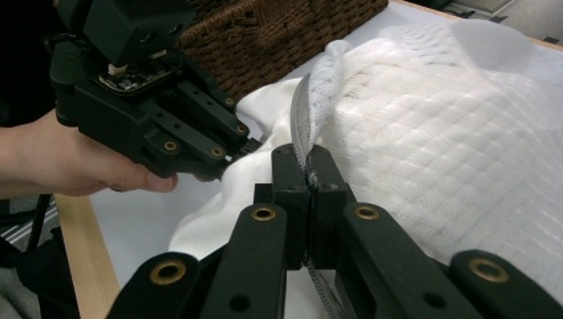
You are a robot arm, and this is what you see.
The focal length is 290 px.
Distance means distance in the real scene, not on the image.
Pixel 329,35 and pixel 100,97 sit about 33.2 cm from each other.
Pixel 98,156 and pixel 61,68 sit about 5.1 cm from each other.
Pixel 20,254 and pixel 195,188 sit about 24.4 cm from each other.
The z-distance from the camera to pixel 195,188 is 31.0 cm.
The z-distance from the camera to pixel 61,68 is 13.3 cm.
